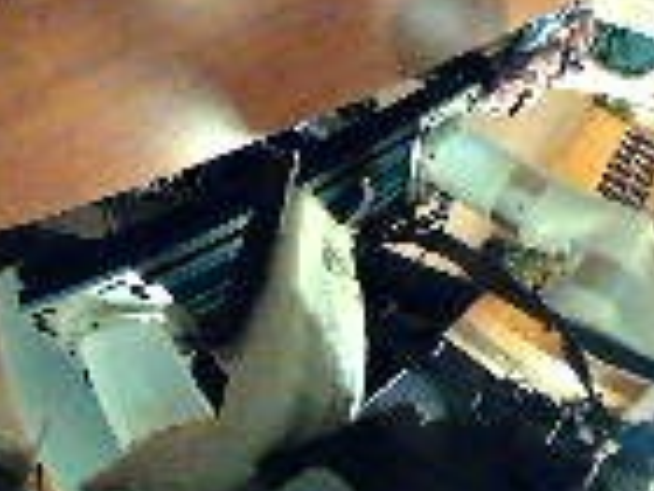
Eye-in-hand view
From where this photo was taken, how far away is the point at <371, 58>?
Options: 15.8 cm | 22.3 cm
22.3 cm
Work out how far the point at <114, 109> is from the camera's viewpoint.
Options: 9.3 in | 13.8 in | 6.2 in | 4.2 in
6.2 in
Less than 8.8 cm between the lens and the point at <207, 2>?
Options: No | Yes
No
